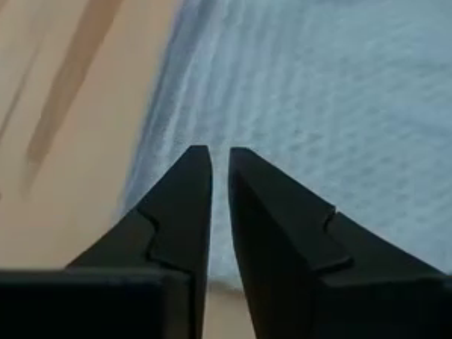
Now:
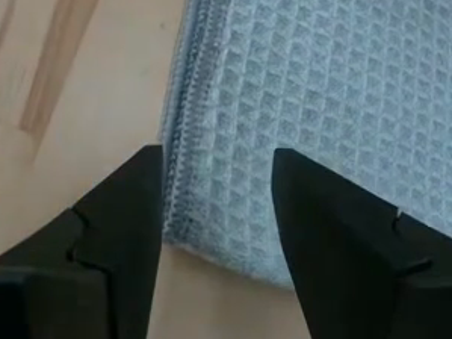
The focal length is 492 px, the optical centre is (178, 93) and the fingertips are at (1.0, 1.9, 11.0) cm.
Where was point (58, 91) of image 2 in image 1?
[54, 132]
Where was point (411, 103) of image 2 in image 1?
[358, 141]
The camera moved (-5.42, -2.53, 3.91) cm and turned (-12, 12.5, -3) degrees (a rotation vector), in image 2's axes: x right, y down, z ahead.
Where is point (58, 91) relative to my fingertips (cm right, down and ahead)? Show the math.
In image 1: (54, 132)
Lens distortion: small
With the camera's turn undone = (54, 132) rotated by (12, -12.5, 3) degrees = (-70, 17)
Disparity in x = -70 − 58 = -128 px
Pixels from centre = -70 − 178 = -248 px
Depth = (focal length × move right − pixels from centre × move ahead) ÷ disparity = (492 × (-5.42) − (-248) × 3.91) ÷ (-128) = (-2666.64 − (-969.68)) ÷ (-128) = -1696.96 ÷ (-128) = 13.3 cm
Right of the camera = (x − centre x) × depth ÷ focal length = (58 − 178) × 13.3 ÷ 492 = -3.2 cm
Down from the camera = (y − centre y) × depth ÷ focal length = (91 − 93) × 13.3 ÷ 492 = -0.1 cm
From the fingertips = (right, down, depth) − fingertips = (-3.2, -0.1, 13.3) − (1.0, 1.9, 11.0) = (-4.2, -2.0, 2.3) cm
Is that point where the fingertips would close? no
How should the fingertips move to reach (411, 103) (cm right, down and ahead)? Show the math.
In image 1: (358, 141)
Lens distortion: small
With the camera's turn undone = (358, 141) rotated by (12, -12.5, 3) degrees = (243, 44)
Disparity in x = 243 − 411 = -168 px
Pixels from centre = 243 − 178 = 65 px
Depth = (focal length × move right − pixels from centre × move ahead) ÷ disparity = (492 × (-5.42) − 65 × 3.91) ÷ (-168) = (-2666.64 − 254.15) ÷ (-168) = -2920.79 ÷ (-168) = 17.4 cm
Right of the camera = (x − centre x) × depth ÷ focal length = (411 − 178) × 17.4 ÷ 492 = 8.2 cm
Down from the camera = (y − centre y) × depth ÷ focal length = (103 − 93) × 17.4 ÷ 492 = 0.4 cm
From the fingertips = (right, down, depth) − fingertips = (8.2, 0.4, 17.4) − (1.0, 1.9, 11.0) = (7.2, -1.5, 6.4) cm
Is that point where the fingertips would close? no
